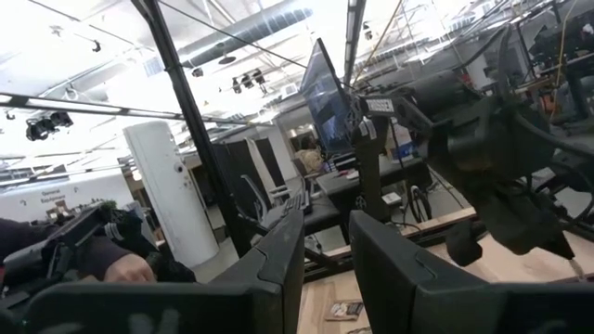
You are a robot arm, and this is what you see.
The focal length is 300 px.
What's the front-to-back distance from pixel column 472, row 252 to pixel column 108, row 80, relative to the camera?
11.9 feet
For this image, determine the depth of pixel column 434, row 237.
2.5 feet
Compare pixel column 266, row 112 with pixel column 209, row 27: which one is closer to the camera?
pixel column 209, row 27
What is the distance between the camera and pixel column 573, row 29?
13.1 feet
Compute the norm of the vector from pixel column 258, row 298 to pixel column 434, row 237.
2.7 feet
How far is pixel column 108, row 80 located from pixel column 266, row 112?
7.8 feet
